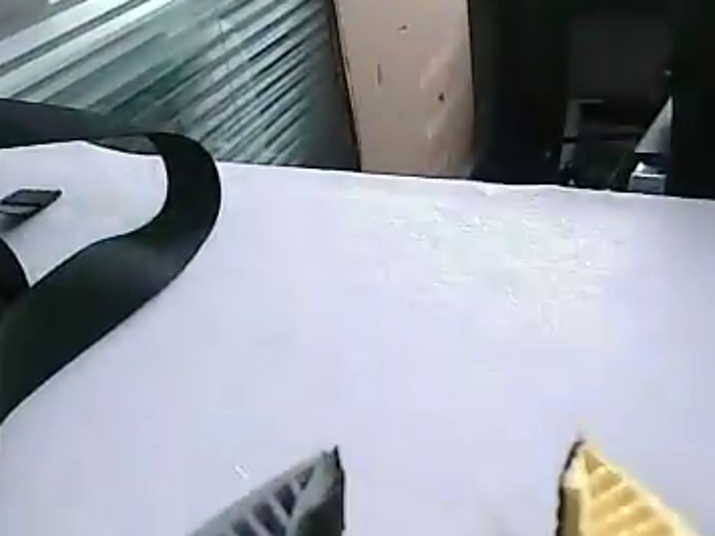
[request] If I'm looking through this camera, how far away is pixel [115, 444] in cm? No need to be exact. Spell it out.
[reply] Thirty-six centimetres.
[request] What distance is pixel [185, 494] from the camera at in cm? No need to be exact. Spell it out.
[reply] Thirty-three centimetres.
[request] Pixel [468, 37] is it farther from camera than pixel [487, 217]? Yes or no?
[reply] Yes.
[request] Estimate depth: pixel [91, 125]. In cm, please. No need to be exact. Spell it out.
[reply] Forty-nine centimetres.
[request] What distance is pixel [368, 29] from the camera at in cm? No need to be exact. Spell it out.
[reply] One hundred eleven centimetres.
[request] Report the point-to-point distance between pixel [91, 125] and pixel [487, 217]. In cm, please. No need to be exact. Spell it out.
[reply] Twenty-one centimetres.
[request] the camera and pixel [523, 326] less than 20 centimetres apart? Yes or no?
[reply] No.
